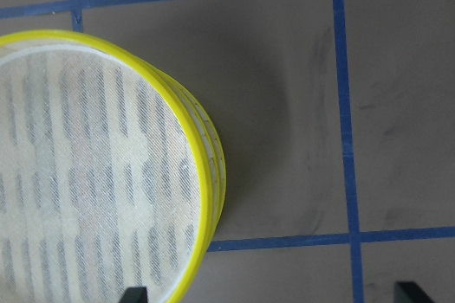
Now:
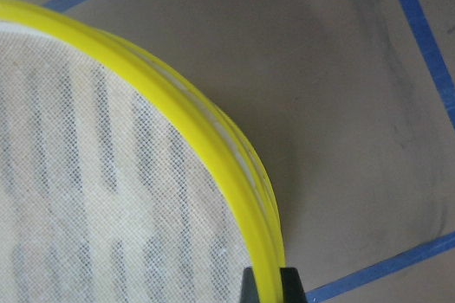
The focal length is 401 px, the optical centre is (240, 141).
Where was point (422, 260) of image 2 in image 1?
[296, 246]
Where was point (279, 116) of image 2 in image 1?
[239, 121]
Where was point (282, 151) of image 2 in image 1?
[233, 144]
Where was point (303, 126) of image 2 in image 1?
[252, 133]
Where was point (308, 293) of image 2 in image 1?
[216, 242]
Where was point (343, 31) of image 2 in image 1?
[297, 84]
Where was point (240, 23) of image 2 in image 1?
[236, 55]
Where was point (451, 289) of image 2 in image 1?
[308, 272]
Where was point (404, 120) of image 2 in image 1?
[315, 152]
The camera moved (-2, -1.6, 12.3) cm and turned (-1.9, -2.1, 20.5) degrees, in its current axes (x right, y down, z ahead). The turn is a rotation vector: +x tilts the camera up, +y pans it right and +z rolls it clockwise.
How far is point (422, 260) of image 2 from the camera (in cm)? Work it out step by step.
In image 1: (296, 246)
Lens distortion: small
With the camera's turn undone = (296, 246) rotated by (1.9, 2.1, -20.5) degrees = (341, 204)
Shift in x = 341 - 422 = -81 px
Pixels from centre = 341 - 240 = 101 px
Depth = (focal length * move right - pixels from centre * move ahead) / shift = (401 * (-2) - 101 * 12.3) / (-81) = (-802 - 1242.3) / (-81) = -2044.3 / (-81) = 25.2 cm
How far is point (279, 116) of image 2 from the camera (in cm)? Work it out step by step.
In image 1: (239, 121)
Lens distortion: small
With the camera's turn undone = (239, 121) rotated by (1.9, 2.1, -20.5) degrees = (244, 107)
Shift in x = 244 - 279 = -35 px
Pixels from centre = 244 - 240 = 4 px
Depth = (focal length * move right - pixels from centre * move ahead) / shift = (401 * (-2) - 4 * 12.3) / (-35) = (-802 - 49.2) / (-35) = -851.2 / (-35) = 24.3 cm
